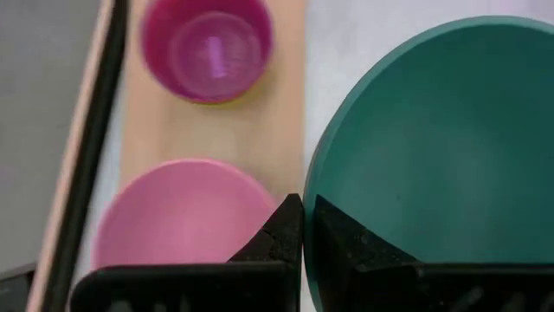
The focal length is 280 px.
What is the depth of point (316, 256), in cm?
8.9
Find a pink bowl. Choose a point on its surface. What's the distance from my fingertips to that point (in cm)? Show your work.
Where the fingertips would meet: pixel (305, 208), depth: about 11.0 cm
Pink bowl: pixel (206, 35), depth: about 29.3 cm
Ahead = object depth - fingertip depth = 29.3 - 11.0 = 18.3 cm
Right of the fingertips: about -8.7 cm
Down from the fingertips: about -14.8 cm
Total distance = sqrt(ahead^2 + right^2 + down^2) = sqrt(18.3^2 + (-8.7)^2 + (-14.8)^2) = 25.1 cm
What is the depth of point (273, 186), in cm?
30.6
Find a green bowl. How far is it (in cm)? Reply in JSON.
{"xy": [431, 165], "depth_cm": 14.1}
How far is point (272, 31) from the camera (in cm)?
26.7
